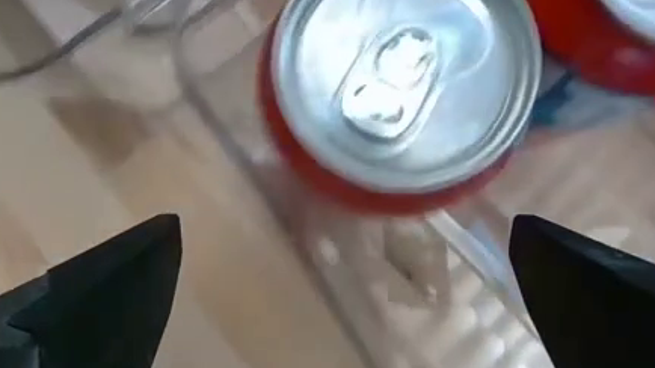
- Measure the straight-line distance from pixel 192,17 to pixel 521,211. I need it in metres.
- roughly 0.177 metres
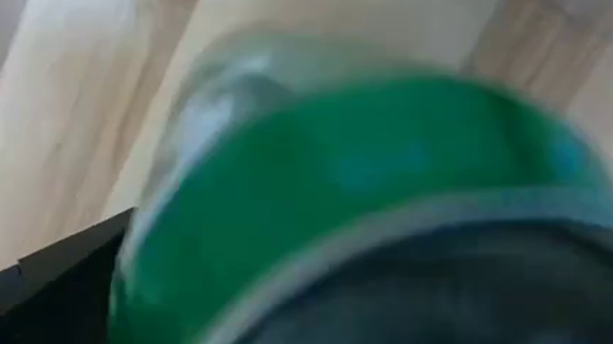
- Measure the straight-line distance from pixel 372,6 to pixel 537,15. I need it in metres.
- roughly 0.060 metres
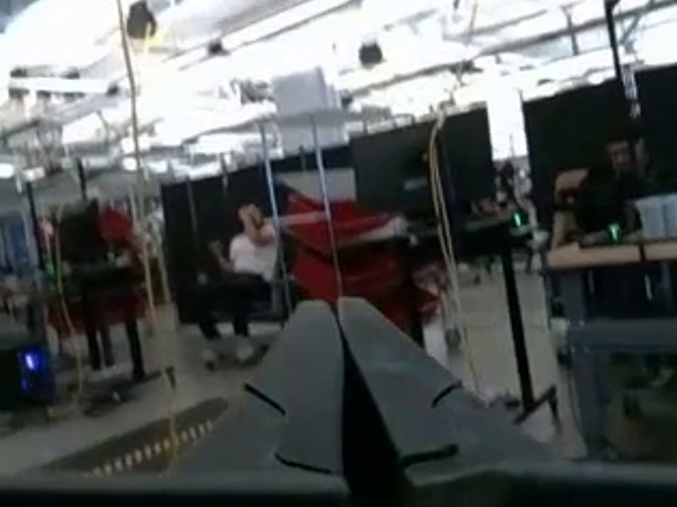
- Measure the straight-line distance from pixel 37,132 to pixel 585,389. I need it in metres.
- roughly 4.321 metres
